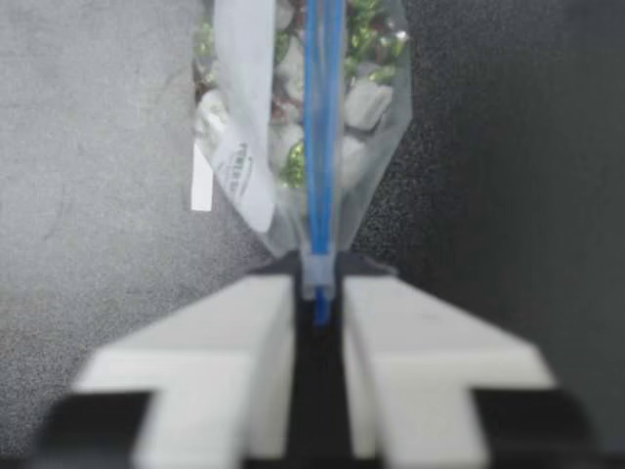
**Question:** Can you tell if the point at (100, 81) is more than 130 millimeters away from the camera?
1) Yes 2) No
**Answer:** 1)

